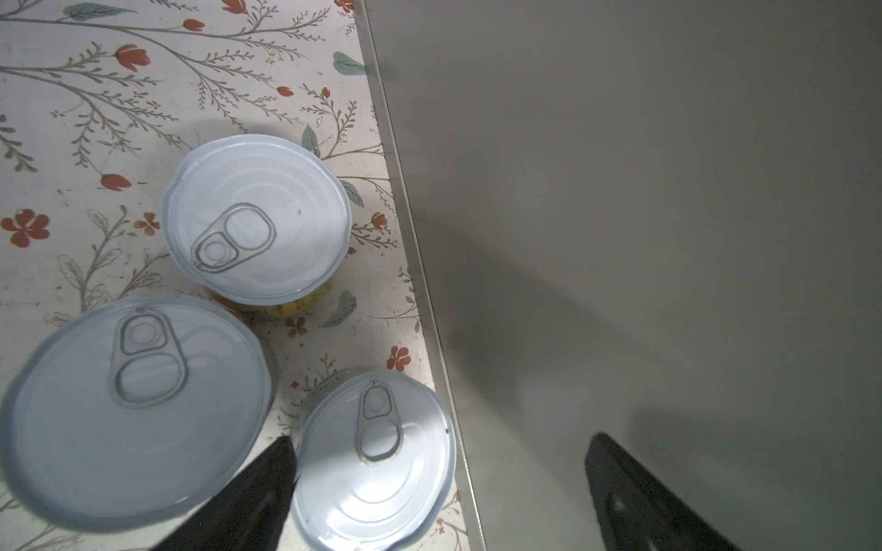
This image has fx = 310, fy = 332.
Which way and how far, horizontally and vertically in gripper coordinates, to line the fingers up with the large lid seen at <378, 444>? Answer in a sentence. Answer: In the gripper's own frame, pointing the fingers straight at the large lid seen at <378, 444> calls for a shift of 0.027 metres left and 0.039 metres down.
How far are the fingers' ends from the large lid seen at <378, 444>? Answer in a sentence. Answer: Measured at the fingertips, my distance to the large lid seen at <378, 444> is 0.058 metres.
